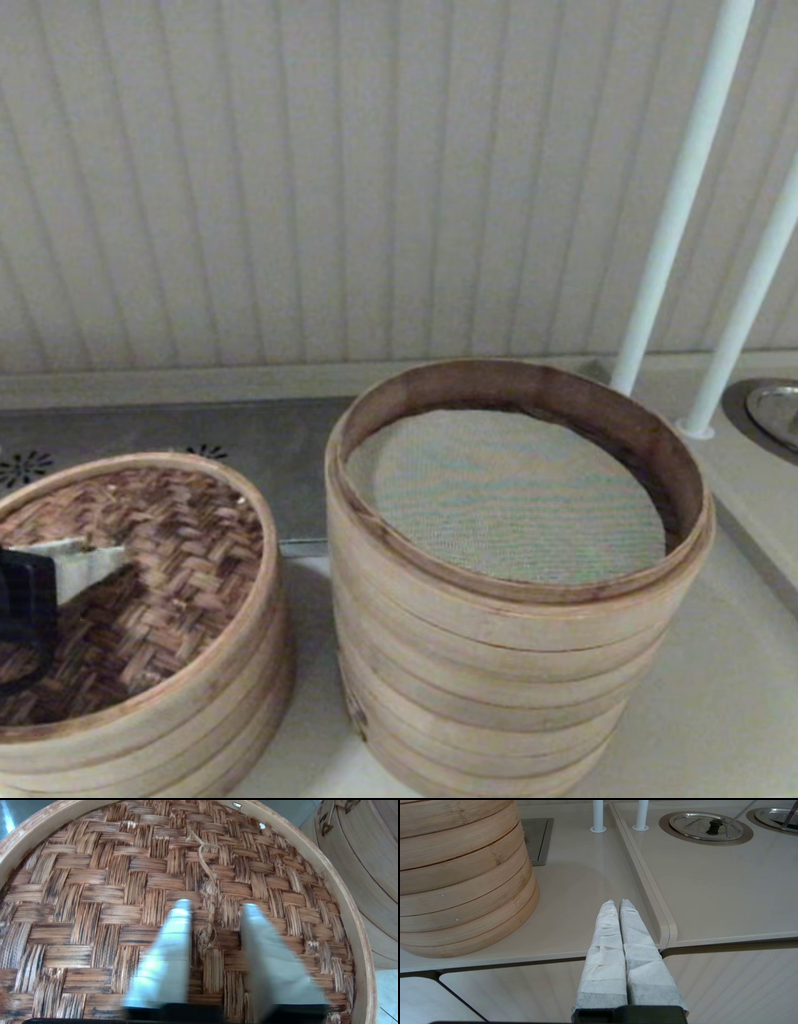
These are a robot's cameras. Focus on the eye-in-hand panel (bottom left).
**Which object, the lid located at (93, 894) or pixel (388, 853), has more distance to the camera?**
pixel (388, 853)

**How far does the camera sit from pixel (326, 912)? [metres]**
0.172

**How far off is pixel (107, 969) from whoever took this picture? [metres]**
0.120

